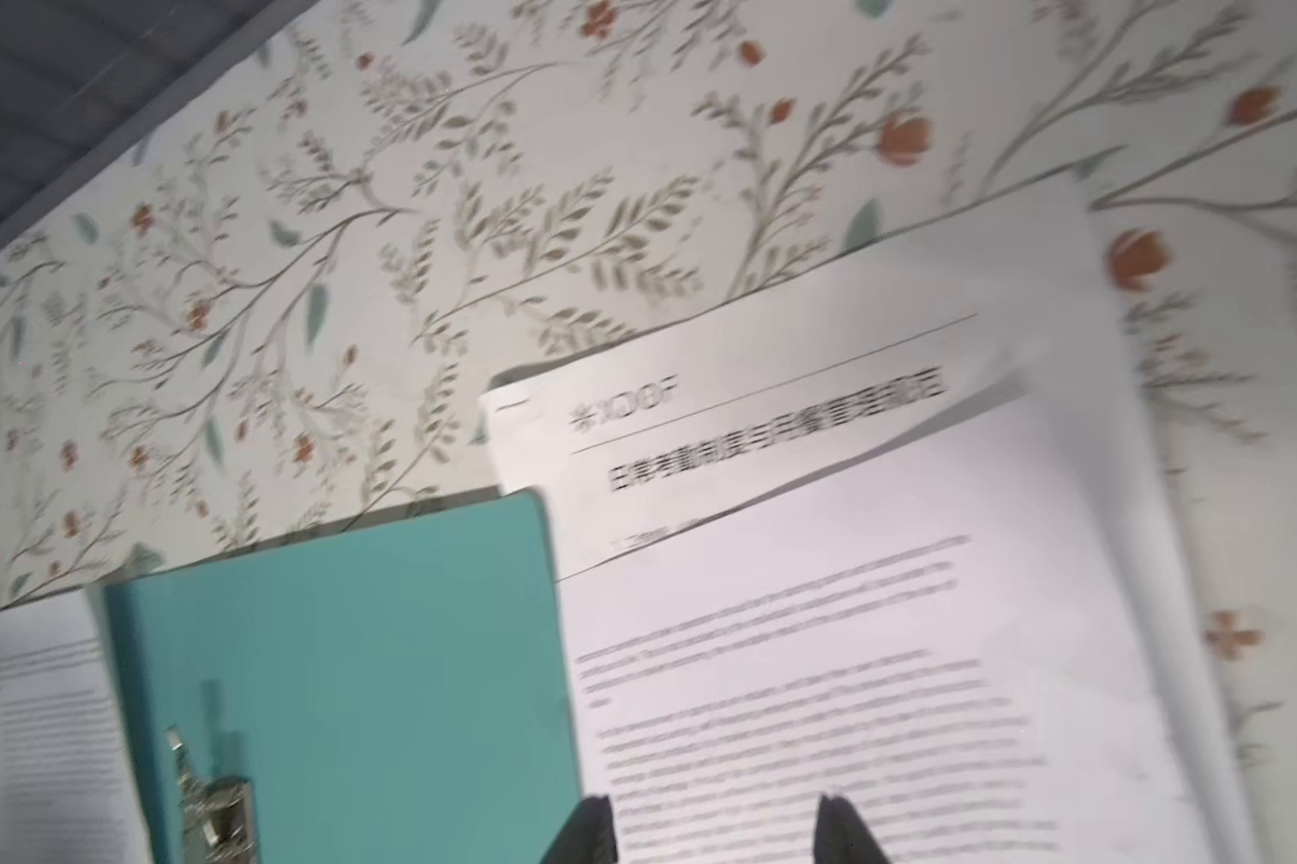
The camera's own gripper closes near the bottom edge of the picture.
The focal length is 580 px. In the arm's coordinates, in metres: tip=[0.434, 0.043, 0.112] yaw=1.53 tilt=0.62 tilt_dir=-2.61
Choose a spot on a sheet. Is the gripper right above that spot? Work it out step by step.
Sheet: at (879, 639)
Going straight down, the gripper lands at: (819, 679)
Offset right in the image ≈ 0.018 m
Offset up in the image ≈ 0.013 m
Image right, in the arm's axes = (cos(yaw), sin(yaw)) = (cos(1.53), sin(1.53)) = (0.041, 0.999)
Image up, in the arm's axes = (-sin(yaw), cos(yaw)) = (-0.999, 0.041)
Move = offset right · image right + offset up · image up = 0.018 · (0.041, 0.999) + 0.013 · (-0.999, 0.041) = (-0.012, 0.019) m
Target = tip + move = (0.434, 0.043) + (-0.012, 0.019) = (0.422, 0.062) m
Distance to move = √((-0.012)² + 0.019²) = 0.022 m
Lined up (within 0.02 m)? 0.022 ≥ 0.02, so no
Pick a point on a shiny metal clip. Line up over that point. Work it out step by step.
Shiny metal clip: at (216, 804)
Going straight down, the gripper lands at: (819, 679)
Offset right in the image ≈ -0.308 m
Offset up in the image ≈ -0.086 m
Image right, in the arm's axes = (cos(yaw), sin(yaw)) = (cos(1.53), sin(1.53)) = (0.041, 0.999)
Image up, in the arm's axes = (-sin(yaw), cos(yaw)) = (-0.999, 0.041)
Move = offset right · image right + offset up · image up = -0.308 · (0.041, 0.999) + (-0.086) · (-0.999, 0.041) = (0.073, -0.311) m
Target = tip + move = (0.434, 0.043) + (0.073, -0.311) = (0.507, -0.268) m
Distance to move = √(0.073² + (-0.311)²) = 0.319 m
Lined up already (within 0.02 m)? 0.319 ≥ 0.02, so no
